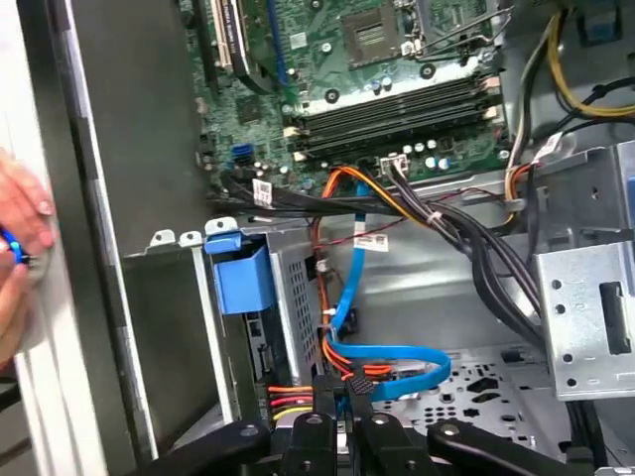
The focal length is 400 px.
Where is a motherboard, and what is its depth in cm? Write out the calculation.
Location: (312, 86)
Edge pixels: (196, 97), (501, 97)
Size in the image = 501 − 196 = 305 px
Physical size ≈ 23.7 cm
Distance from the camera = focal length × physical size ÷ size in the image = 400 × 23.7 ÷ 305 = 31.1 cm
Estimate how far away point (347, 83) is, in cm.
30.8
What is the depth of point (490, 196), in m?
0.287
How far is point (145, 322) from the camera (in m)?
0.212
